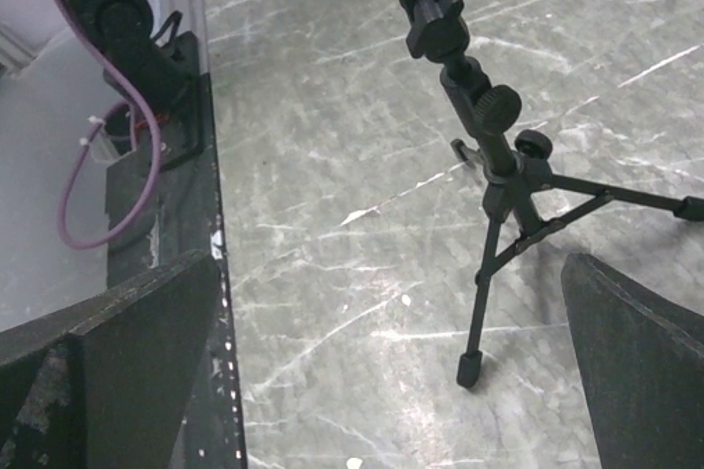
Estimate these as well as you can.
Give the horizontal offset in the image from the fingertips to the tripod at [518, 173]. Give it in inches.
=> right 2.5 inches
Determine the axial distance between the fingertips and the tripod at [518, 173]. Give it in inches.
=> around 5.2 inches
